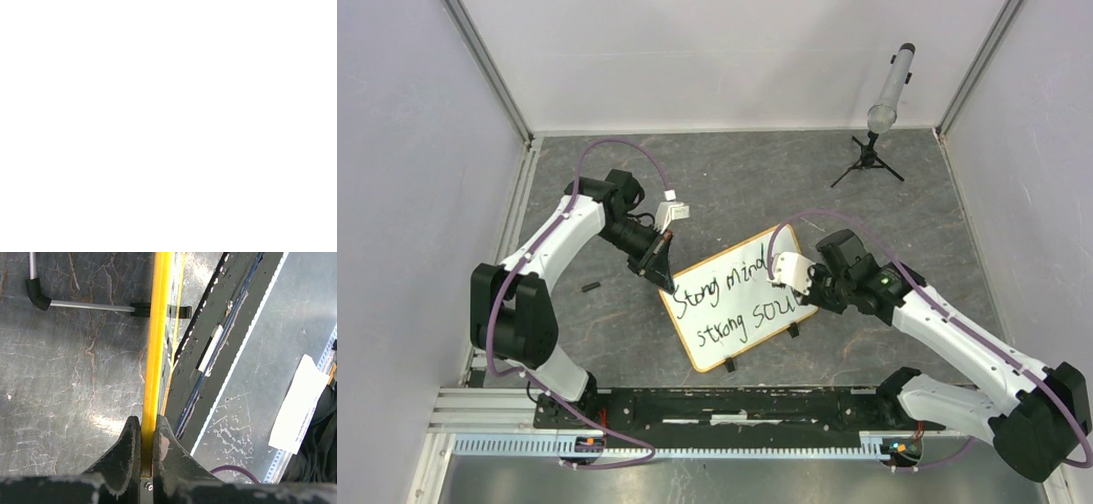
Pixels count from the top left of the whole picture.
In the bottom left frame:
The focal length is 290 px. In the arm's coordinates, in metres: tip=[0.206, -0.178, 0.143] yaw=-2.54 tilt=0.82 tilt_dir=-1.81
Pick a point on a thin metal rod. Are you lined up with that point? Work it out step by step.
Thin metal rod: at (85, 306)
Going straight down, the gripper lands at: (48, 363)
Offset right in the image ≈ 0.038 m
Offset up in the image ≈ 0.046 m
Image right, in the arm's axes = (cos(yaw), sin(yaw)) = (cos(-2.54), sin(-2.54)) = (-0.824, -0.566)
Image up, in the arm's axes = (-sin(yaw), cos(yaw)) = (0.566, -0.824)
Move = offset right × image right + offset up × image up = 0.038 × (-0.824, -0.566) + 0.046 × (0.566, -0.824) = (-0.005, -0.059) m
Goal = tip + move = (0.206, -0.178) + (-0.005, -0.059) = (0.201, -0.237) m
Distance to move = √((-0.005)² + (-0.059)²) = 0.059 m
Lined up (within 0.02 m)? 0.059 ≥ 0.02, so no
